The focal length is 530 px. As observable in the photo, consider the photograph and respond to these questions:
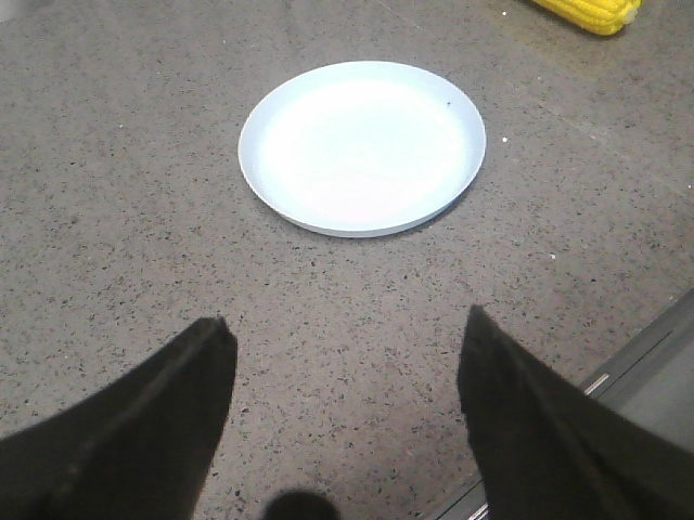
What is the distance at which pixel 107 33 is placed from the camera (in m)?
0.551

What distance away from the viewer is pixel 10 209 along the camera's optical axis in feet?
1.326

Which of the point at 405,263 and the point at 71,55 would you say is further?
the point at 71,55

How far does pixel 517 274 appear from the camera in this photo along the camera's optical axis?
1.114ft

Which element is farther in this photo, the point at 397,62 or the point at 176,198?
the point at 397,62

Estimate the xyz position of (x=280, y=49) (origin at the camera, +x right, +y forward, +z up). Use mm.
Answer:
(-65, 513, 179)

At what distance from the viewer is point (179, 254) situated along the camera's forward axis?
1.206 ft

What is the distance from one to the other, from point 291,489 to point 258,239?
0.163 m

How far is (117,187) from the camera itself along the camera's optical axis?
41.1 centimetres

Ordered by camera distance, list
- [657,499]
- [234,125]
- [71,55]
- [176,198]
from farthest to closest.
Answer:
[71,55] → [234,125] → [176,198] → [657,499]

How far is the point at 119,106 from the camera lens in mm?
473

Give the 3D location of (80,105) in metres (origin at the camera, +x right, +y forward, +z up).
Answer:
(-0.238, 0.478, 0.116)

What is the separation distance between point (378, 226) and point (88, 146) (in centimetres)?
26.0

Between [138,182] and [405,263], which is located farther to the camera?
[138,182]

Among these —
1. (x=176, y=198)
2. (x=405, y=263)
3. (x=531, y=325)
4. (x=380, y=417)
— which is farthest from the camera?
(x=176, y=198)

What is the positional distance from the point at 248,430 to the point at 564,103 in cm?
34.7

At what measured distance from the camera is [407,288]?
0.339 meters

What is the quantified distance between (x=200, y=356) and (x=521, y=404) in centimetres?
5.8

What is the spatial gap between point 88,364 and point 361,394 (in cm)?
16.5

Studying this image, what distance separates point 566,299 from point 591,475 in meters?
0.276

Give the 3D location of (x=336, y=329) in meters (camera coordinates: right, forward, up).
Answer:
(-0.007, 0.324, -0.057)

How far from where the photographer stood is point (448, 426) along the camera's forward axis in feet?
0.934

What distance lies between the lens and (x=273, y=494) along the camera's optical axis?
10.65 inches
